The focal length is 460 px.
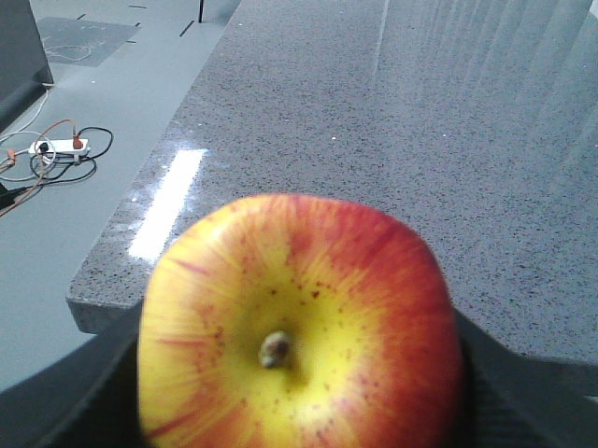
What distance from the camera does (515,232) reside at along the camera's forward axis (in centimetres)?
40.3

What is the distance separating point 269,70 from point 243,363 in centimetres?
58.8

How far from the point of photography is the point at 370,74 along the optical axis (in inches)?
25.08

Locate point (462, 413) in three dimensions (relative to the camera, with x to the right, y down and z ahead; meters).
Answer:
(0.030, 0.037, 0.085)

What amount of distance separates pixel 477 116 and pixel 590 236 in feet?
0.692

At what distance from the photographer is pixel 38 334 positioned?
1291mm

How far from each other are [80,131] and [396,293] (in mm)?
2255

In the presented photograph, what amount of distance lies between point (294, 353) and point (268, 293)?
0.012 m

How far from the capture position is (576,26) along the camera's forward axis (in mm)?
826

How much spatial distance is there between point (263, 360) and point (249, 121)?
1.513ft

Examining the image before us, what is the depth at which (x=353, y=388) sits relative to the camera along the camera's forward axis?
0.080m

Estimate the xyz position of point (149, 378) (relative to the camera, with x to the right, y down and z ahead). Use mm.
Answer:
(-26, 29, 81)

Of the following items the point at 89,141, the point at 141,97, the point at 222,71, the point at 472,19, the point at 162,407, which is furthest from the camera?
the point at 141,97

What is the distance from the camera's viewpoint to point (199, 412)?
0.078 meters

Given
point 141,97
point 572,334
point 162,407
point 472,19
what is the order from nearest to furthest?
1. point 162,407
2. point 572,334
3. point 472,19
4. point 141,97

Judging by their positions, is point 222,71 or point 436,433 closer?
point 436,433

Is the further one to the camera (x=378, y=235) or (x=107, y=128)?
(x=107, y=128)

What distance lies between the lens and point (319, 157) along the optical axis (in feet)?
1.563

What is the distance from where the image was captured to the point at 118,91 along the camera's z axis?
7.768ft

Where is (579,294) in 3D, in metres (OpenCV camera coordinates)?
(0.215, 0.064, 0.355)

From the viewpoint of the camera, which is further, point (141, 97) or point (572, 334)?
point (141, 97)

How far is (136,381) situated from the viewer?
83 millimetres

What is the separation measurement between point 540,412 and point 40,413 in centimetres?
7.8
